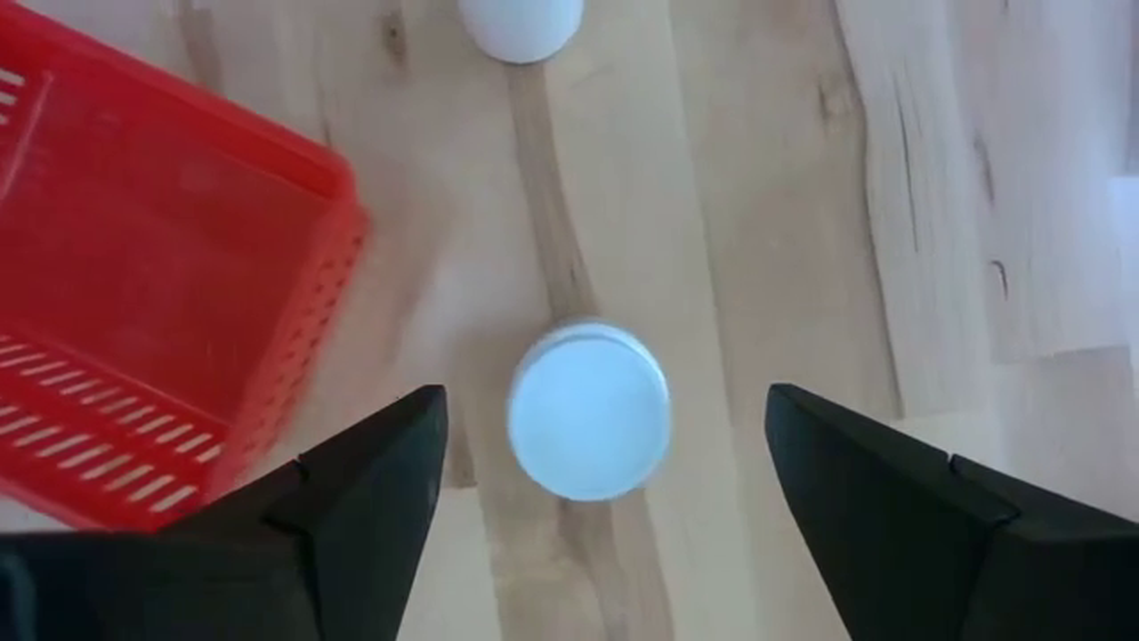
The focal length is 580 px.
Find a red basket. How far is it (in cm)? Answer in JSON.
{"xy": [184, 225], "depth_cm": 19.6}
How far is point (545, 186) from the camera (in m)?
0.19
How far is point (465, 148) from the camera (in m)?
0.19
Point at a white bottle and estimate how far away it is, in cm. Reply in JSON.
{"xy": [520, 29], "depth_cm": 17.5}
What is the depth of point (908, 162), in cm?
18.8
